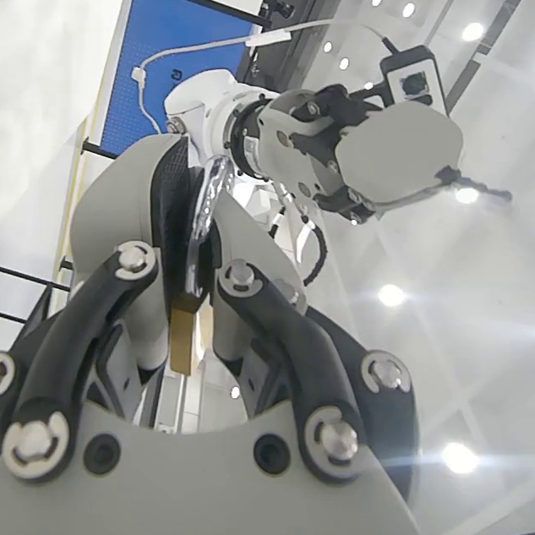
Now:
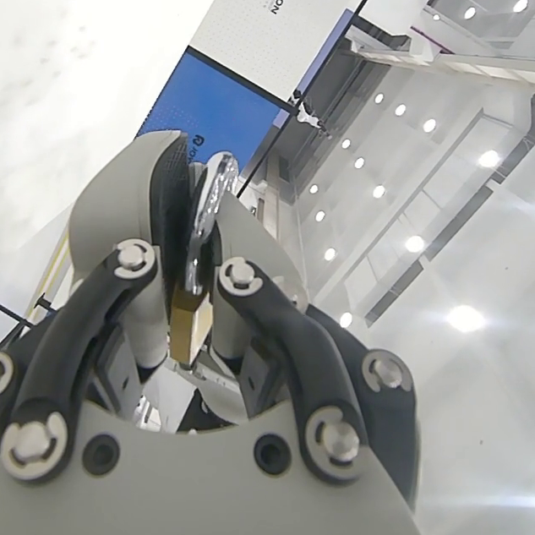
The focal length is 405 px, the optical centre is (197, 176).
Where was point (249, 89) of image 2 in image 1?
[214, 9]
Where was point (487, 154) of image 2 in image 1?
[470, 27]
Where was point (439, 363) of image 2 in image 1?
[450, 237]
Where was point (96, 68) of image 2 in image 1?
[28, 9]
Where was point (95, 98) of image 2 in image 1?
[38, 42]
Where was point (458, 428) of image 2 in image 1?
[476, 294]
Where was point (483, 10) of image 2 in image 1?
out of view
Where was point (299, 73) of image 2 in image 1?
out of view
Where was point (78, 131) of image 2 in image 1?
[31, 80]
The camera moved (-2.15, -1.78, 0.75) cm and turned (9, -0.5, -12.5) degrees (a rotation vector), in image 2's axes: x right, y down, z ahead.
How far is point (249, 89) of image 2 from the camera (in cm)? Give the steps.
Match in image 1: (214, 9)
Lens distortion: small
Corrected for the turn = (214, 9) rotated by (-9, 0.5, 12.5) degrees = (244, 86)
Shift in x = 244 - 249 = -5 px, too small to triangulate
Estimated depth ~ 334.9 cm
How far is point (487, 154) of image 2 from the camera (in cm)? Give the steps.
Match in image 1: (470, 27)
Lens distortion: too large to triangulate
Estimated depth ~ 795.5 cm
